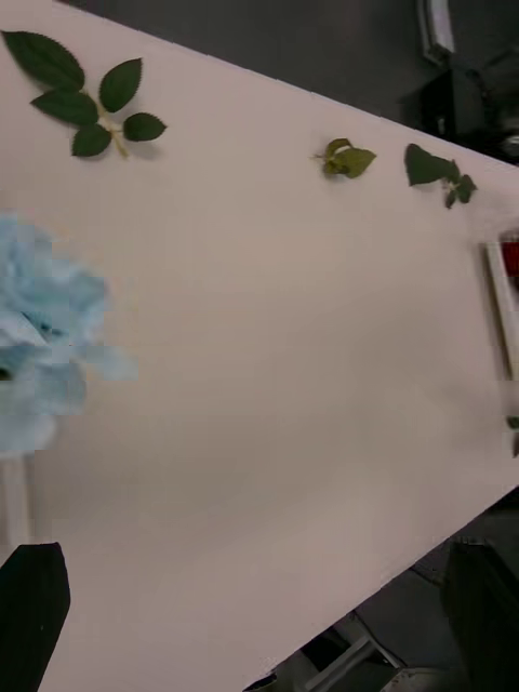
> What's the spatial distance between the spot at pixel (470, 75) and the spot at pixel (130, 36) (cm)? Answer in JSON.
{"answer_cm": 298.7}
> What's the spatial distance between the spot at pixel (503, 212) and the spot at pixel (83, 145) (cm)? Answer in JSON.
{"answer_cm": 95.2}
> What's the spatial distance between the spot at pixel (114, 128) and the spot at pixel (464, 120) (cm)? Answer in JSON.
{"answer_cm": 241.5}
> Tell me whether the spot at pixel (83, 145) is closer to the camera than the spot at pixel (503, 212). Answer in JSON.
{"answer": true}
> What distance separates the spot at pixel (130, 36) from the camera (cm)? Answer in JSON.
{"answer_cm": 45.7}
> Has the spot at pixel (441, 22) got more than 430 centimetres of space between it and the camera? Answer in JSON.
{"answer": false}
